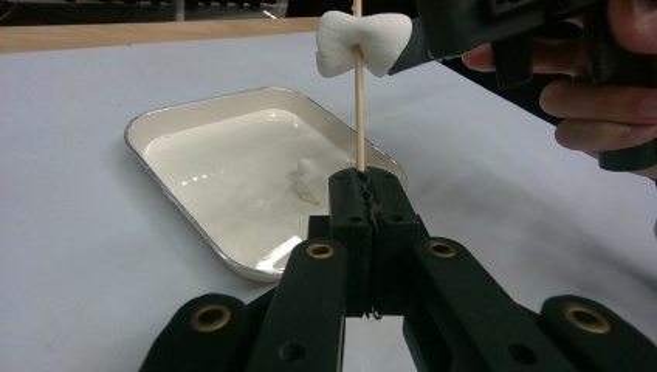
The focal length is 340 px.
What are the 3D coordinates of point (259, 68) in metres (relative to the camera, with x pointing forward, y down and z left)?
(0.351, -0.123, 0.072)

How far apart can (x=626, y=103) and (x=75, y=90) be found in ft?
1.122

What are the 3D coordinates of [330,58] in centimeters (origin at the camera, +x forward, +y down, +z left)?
(14.8, -5.6, -0.1)

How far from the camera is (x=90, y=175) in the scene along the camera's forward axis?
197 millimetres

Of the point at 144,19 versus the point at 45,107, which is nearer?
the point at 45,107

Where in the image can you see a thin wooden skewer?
[358,109]

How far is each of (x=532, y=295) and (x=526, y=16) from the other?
0.589ft

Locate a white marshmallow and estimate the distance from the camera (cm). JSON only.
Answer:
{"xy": [364, 44], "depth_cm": 13.9}

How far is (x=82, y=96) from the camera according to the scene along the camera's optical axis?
0.246m

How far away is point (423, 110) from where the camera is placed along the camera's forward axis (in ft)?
1.257

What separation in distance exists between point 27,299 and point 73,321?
0.023 metres

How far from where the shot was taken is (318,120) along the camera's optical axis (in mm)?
287

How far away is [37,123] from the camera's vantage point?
216 millimetres

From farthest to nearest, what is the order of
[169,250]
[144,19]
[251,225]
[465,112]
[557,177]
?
[144,19]
[465,112]
[557,177]
[251,225]
[169,250]

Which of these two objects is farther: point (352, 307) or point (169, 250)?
point (169, 250)

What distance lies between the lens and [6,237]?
0.158 metres

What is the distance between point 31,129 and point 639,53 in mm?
330

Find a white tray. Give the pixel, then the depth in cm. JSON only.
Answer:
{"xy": [155, 152], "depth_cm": 22.1}

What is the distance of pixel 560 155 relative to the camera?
0.393 meters

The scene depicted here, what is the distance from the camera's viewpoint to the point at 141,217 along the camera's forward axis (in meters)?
0.185
